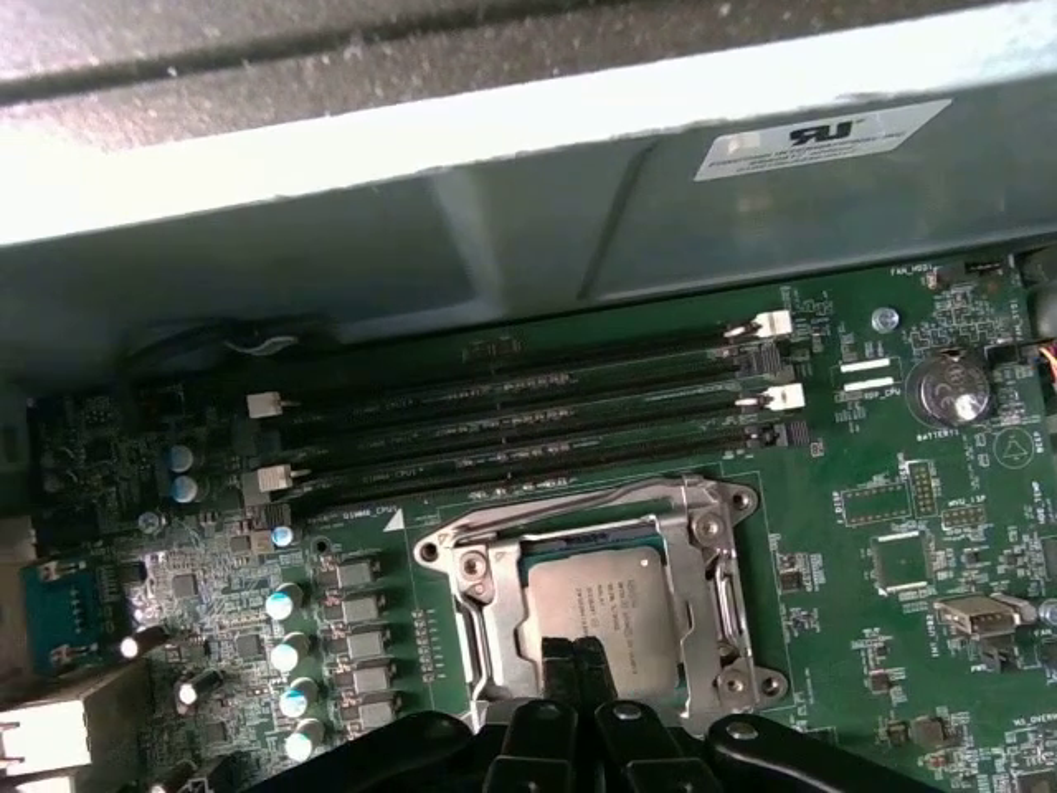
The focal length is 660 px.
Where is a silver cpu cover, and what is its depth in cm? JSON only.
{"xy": [644, 579], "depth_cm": 18.7}
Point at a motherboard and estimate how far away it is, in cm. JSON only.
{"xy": [777, 488], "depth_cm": 19.6}
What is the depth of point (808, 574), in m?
0.195
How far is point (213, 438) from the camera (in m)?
0.197
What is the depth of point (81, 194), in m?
0.048
